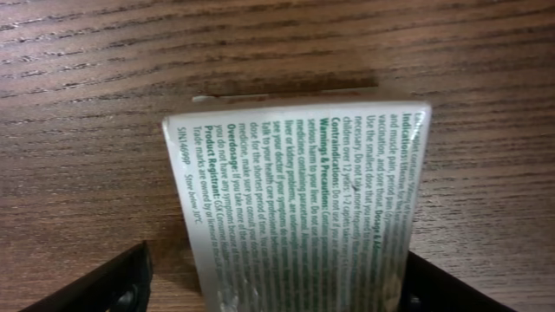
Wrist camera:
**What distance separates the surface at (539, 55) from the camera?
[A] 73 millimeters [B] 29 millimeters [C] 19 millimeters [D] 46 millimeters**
[A]

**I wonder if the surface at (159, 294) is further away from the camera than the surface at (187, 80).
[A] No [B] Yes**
[B]

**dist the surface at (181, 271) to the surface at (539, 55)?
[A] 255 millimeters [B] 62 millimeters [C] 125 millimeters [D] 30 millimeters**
[C]

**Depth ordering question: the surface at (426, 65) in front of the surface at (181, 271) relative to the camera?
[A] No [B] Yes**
[B]

